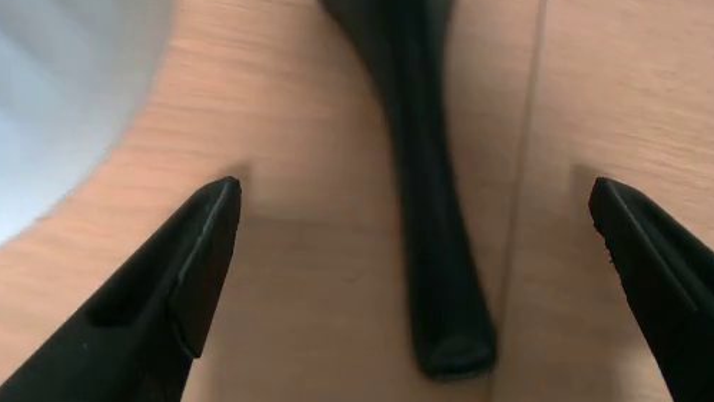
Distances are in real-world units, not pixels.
The vector from the point at (128, 394) to the point at (474, 253) has a length of 9.6 centimetres.
The distance from the point at (256, 376) to the point at (89, 223) is 6.9 centimetres.
The photo places the point at (474, 253) at a depth of 13.6 centimetres.
